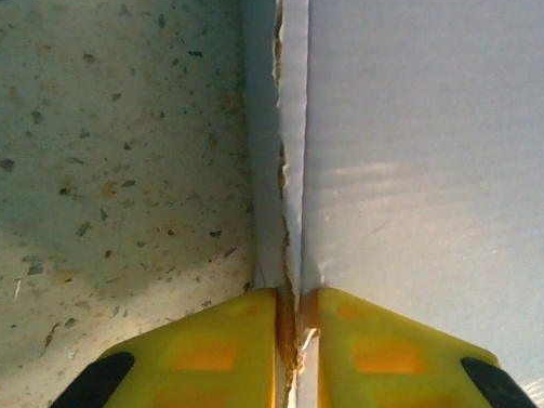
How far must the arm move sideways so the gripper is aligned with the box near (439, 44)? 1.3 inches right or so.
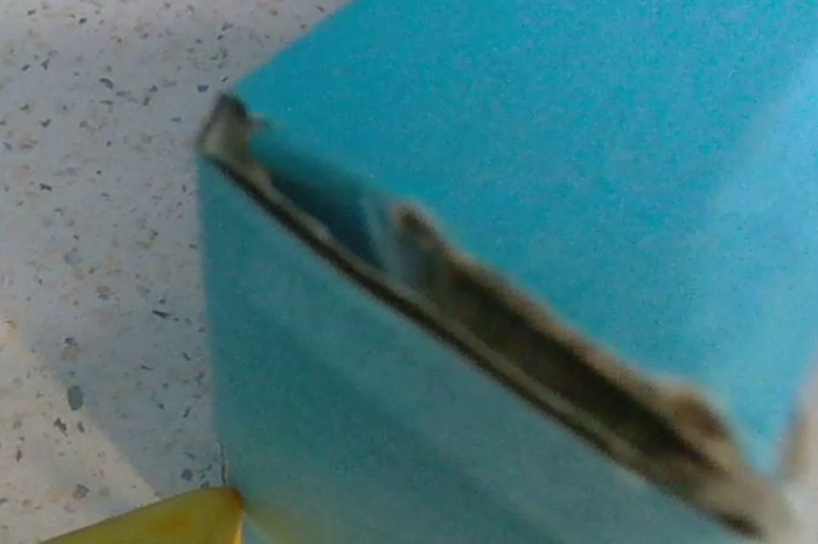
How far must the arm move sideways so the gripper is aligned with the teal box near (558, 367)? 0.6 inches right or so.
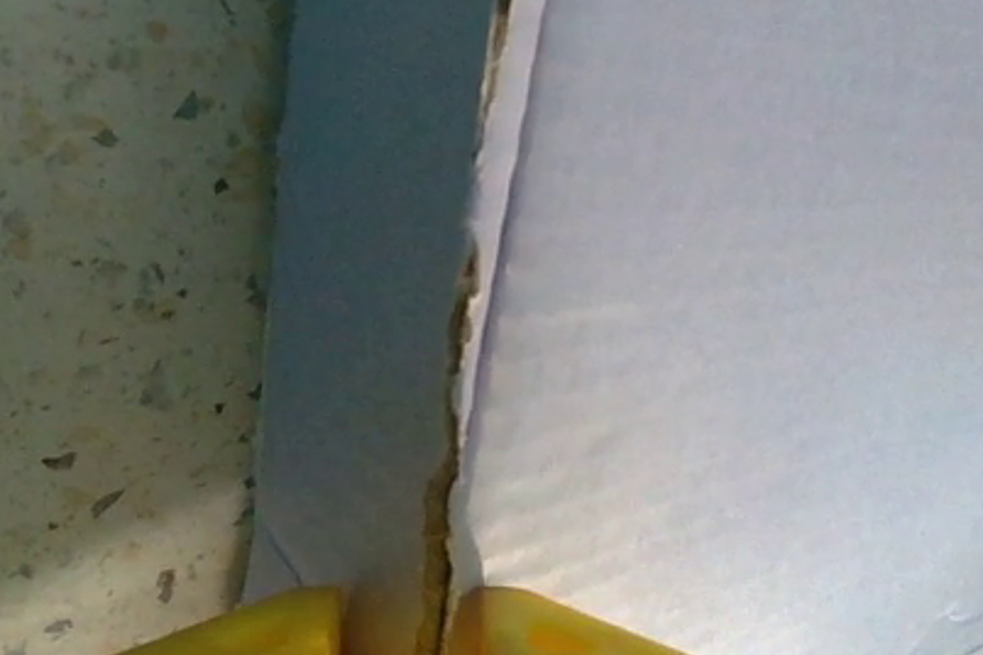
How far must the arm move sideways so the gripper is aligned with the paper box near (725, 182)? 1.2 inches right or so.
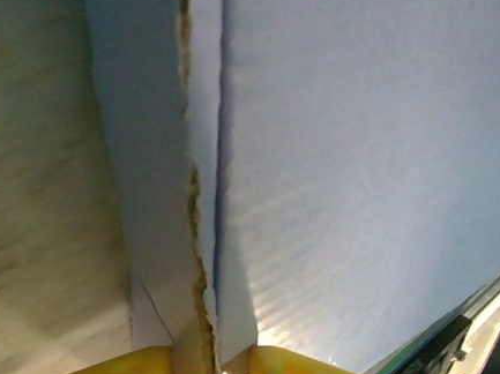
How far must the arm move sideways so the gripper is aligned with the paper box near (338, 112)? 0.8 inches right or so.
